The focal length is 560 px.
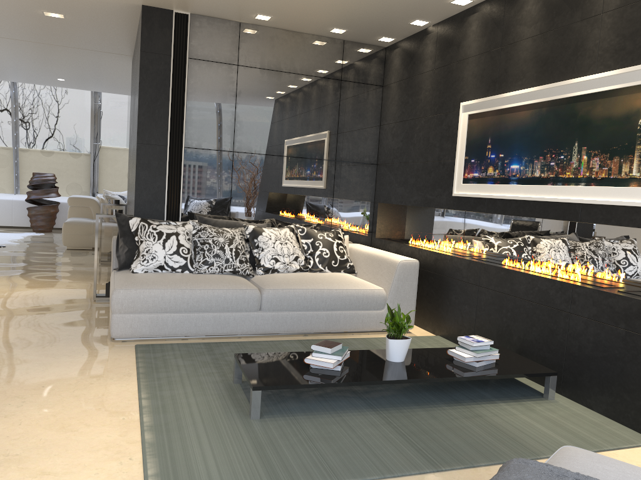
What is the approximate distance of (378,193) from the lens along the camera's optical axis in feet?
20.6

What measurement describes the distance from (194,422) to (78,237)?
282 inches

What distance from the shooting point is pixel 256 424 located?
2.90 m

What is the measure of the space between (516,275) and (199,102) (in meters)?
3.45

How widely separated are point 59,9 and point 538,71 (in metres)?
4.64

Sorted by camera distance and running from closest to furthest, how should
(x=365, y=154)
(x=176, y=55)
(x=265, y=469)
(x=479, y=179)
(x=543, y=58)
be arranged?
(x=265, y=469) → (x=543, y=58) → (x=479, y=179) → (x=176, y=55) → (x=365, y=154)

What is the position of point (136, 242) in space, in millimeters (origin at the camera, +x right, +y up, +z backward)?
(-1633, -25, -4916)

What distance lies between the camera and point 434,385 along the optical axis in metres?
3.68

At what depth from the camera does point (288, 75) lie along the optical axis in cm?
586

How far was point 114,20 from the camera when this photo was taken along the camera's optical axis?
5904 millimetres

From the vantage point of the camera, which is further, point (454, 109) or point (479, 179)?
point (454, 109)

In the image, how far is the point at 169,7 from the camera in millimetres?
5327

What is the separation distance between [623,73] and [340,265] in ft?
9.88

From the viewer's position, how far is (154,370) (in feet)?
11.8

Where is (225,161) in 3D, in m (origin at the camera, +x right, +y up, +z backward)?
(-0.98, 0.81, -5.72)

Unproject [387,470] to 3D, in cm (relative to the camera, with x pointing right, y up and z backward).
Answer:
(30, -104, -250)

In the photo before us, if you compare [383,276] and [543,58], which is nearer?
[543,58]

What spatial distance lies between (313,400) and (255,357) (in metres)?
0.46

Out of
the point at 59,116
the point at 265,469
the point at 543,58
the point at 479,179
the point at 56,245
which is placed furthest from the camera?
the point at 59,116

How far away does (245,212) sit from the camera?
5.85 metres

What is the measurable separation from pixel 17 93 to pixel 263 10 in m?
8.61

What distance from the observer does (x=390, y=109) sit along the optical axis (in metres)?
6.06

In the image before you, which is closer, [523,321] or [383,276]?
[523,321]
